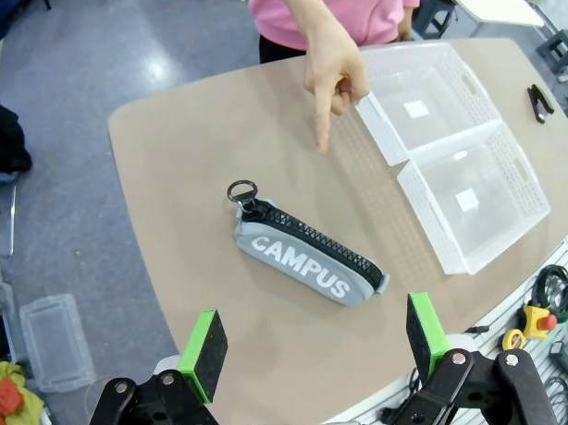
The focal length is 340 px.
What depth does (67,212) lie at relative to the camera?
131.9 centimetres

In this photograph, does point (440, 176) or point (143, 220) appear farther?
point (440, 176)

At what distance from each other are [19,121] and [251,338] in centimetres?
185.7

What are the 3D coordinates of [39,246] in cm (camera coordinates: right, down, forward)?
(-112.3, 15.1, 124.8)

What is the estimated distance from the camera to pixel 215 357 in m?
0.120

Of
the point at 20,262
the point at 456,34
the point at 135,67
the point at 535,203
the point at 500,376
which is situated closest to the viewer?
the point at 500,376

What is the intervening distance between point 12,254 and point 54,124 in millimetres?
703

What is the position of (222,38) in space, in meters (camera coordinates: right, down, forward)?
(-0.362, -1.016, 1.759)

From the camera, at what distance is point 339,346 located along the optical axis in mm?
465

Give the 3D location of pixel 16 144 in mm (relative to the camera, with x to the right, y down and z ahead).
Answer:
(-1255, -321, 1192)

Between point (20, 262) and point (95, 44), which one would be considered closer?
point (20, 262)

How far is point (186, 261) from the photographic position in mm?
467

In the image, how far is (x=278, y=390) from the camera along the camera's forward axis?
43.1cm

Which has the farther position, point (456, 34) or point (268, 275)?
point (456, 34)

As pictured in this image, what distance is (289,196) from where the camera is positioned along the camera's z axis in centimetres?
52.4

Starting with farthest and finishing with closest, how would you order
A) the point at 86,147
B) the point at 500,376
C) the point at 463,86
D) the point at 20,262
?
1. the point at 86,147
2. the point at 20,262
3. the point at 463,86
4. the point at 500,376

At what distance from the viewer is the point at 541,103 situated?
2.450ft

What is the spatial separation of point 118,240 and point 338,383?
1.189 m

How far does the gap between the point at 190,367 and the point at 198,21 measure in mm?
2129

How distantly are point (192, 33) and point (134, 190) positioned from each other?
1649 millimetres

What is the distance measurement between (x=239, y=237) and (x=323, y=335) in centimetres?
18.8

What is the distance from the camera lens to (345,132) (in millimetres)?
579

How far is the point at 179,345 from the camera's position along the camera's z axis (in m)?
0.431
